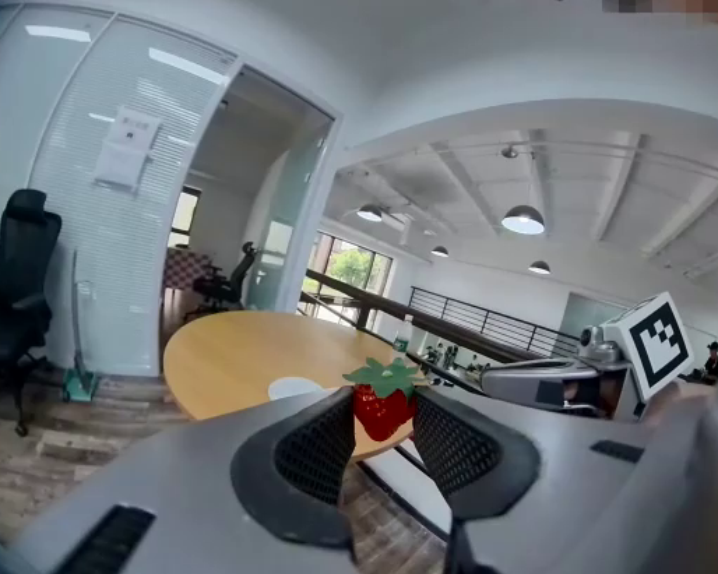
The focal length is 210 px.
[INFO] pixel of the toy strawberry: (x=383, y=402)
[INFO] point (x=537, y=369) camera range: 0.14 metres
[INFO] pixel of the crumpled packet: Crumpled packet not found
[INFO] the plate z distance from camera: 0.56 metres
